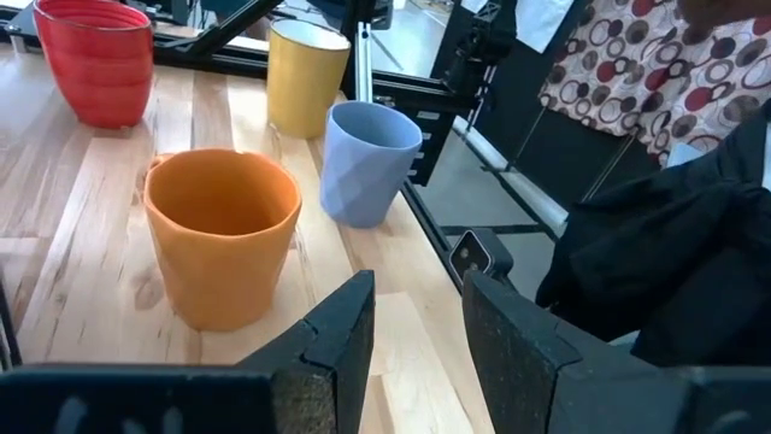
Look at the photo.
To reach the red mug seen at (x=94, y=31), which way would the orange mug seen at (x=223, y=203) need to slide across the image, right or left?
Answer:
Left.
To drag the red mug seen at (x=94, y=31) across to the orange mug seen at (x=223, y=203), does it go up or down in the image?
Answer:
Down.
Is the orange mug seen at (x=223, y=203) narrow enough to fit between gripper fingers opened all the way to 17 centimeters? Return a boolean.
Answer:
True
